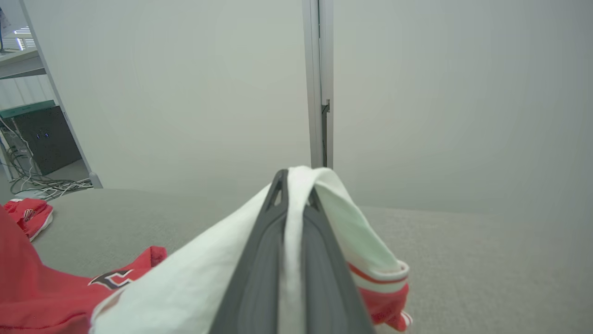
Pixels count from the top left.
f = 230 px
Need depth of the surface at x=406, y=246 from the camera. Tell me briefly. -> I'd say 0.293 m.
Need depth of the white sleeve seen at x=296, y=195 from the camera. Tell me briefly. -> I'd say 0.085 m.
Need depth of the surface at x=456, y=27 from the camera. Tell me briefly. -> I'd say 0.456 m.
